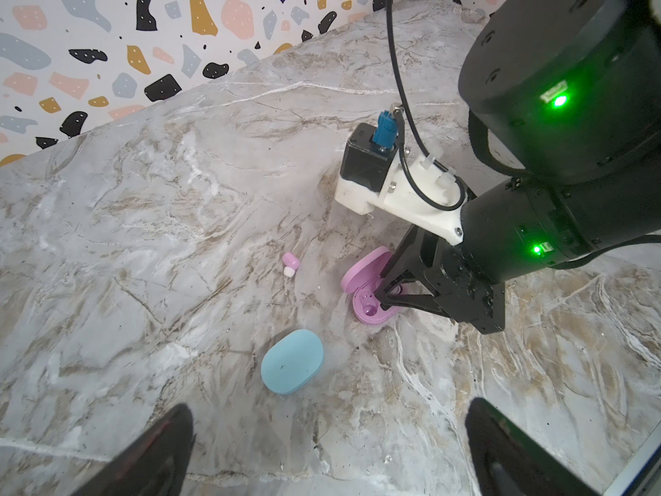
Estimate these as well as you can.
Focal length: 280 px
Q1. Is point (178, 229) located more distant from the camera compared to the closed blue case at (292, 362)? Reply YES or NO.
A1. YES

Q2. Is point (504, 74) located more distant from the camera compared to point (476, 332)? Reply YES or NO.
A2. NO

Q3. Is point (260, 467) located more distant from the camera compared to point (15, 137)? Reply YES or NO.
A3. NO

